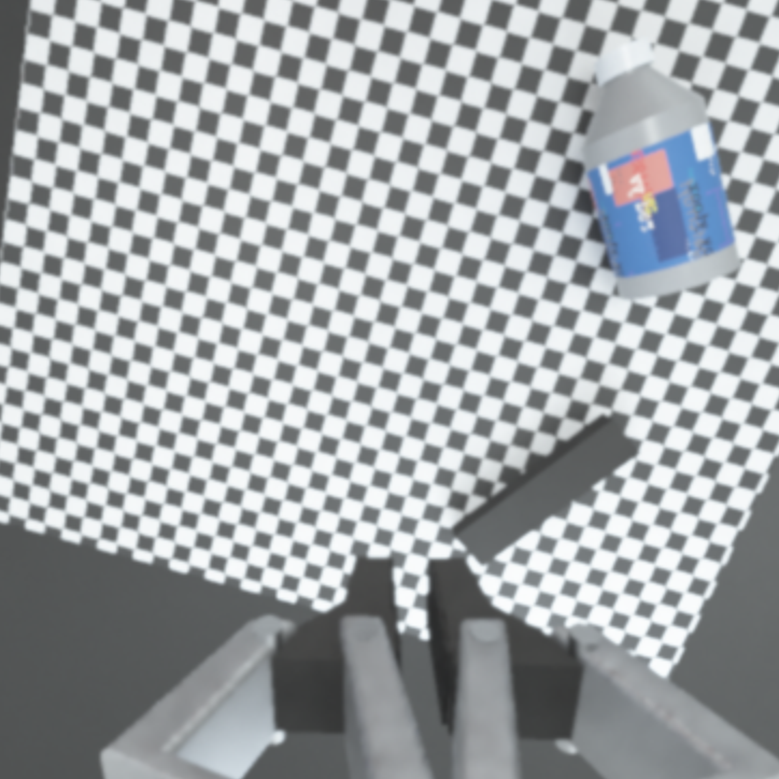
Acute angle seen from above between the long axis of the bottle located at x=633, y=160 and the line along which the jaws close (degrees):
69 degrees
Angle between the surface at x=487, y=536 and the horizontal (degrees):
0 degrees
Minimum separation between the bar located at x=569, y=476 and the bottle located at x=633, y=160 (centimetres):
9 cm
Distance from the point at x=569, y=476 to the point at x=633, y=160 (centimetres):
21 cm
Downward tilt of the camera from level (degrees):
78 degrees
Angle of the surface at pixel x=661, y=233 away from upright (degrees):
61 degrees
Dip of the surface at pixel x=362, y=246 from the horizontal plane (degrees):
0 degrees
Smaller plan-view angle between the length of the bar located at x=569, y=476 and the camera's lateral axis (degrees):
40 degrees
